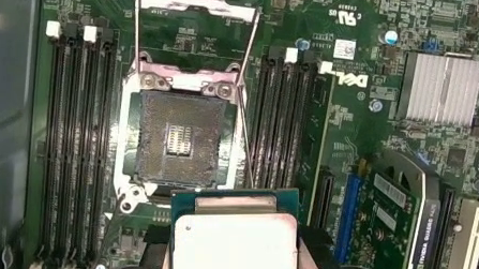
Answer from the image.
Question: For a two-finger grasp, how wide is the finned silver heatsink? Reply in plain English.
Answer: Looks like 47 millimeters.

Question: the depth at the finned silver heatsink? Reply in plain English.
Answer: It's about 261 millimeters away.

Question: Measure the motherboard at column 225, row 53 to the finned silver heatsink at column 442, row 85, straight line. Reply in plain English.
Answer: I'd say 136 millimeters.

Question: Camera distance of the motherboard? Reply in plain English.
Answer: About 261 millimeters.

